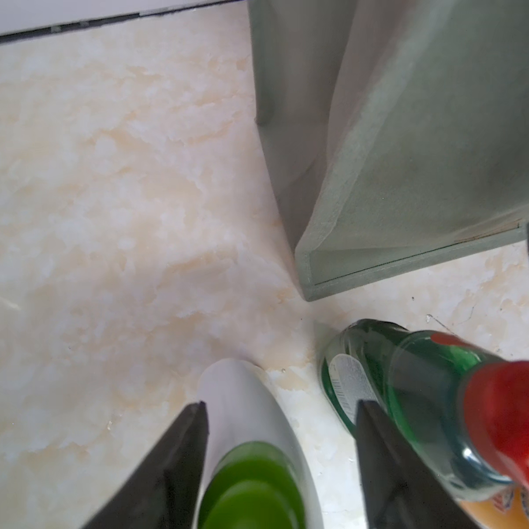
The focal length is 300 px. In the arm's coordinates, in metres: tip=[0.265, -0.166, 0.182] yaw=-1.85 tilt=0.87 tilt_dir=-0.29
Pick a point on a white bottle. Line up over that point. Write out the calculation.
White bottle: at (255, 478)
Spot straight below the gripper: (277, 400)
Offset right in the picture ≈ -0.007 m
Offset up in the picture ≈ -0.012 m
Picture right, in the arm's axes = (cos(yaw), sin(yaw)) = (cos(-1.85), sin(-1.85)) = (-0.276, -0.961)
Picture up, in the arm's axes = (-sin(yaw), cos(yaw)) = (0.961, -0.276)
Move = offset right * picture right + offset up * picture up = -0.007 * (-0.276, -0.961) + (-0.012) * (0.961, -0.276) = (-0.010, 0.010) m
Goal = tip + move = (0.265, -0.166) + (-0.010, 0.010) = (0.255, -0.156) m
Distance to move = sqrt((-0.010)^2 + 0.010^2) = 0.014 m
Lined up before moving (within 0.02 m)? 0.014 < 0.02, so yes
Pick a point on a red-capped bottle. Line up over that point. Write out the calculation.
Red-capped bottle: at (499, 423)
Spot straight below the gripper: (277, 400)
Offset right in the picture ≈ 0.057 m
Offset up in the picture ≈ 0.001 m
Picture right, in the arm's axes = (cos(yaw), sin(yaw)) = (cos(-1.85), sin(-1.85)) = (-0.276, -0.961)
Picture up, in the arm's axes = (-sin(yaw), cos(yaw)) = (0.961, -0.276)
Move = offset right * picture right + offset up * picture up = 0.057 * (-0.276, -0.961) + 0.001 * (0.961, -0.276) = (-0.015, -0.055) m
Goal = tip + move = (0.265, -0.166) + (-0.015, -0.055) = (0.250, -0.221) m
Distance to move = sqrt((-0.015)^2 + (-0.055)^2) = 0.057 m
Lined up before moving (within 0.02 m)? 0.057 >= 0.02, so no
